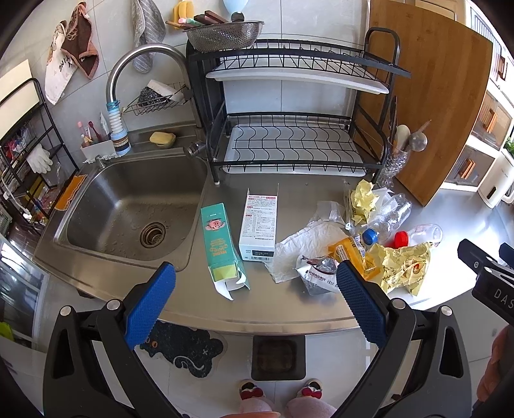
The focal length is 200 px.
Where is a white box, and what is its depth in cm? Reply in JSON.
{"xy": [258, 228], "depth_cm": 33.3}
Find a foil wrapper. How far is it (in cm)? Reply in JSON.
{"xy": [316, 273], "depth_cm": 28.0}
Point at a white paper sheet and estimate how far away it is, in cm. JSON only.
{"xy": [302, 248], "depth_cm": 36.9}
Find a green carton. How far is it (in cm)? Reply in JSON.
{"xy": [221, 248], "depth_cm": 28.7}
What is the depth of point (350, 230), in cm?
35.9
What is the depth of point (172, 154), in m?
0.612
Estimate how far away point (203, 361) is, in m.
0.816
